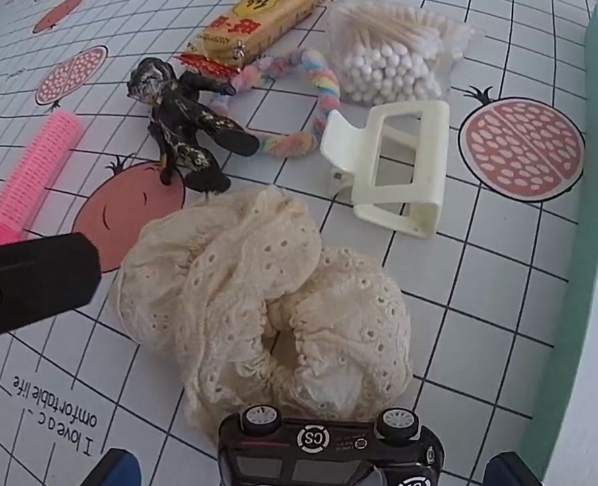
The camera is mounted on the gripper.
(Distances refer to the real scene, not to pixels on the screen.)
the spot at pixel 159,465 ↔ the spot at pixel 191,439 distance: 2.1 centimeters
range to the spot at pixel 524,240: 17.1 centimeters
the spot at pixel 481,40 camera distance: 22.6 centimeters
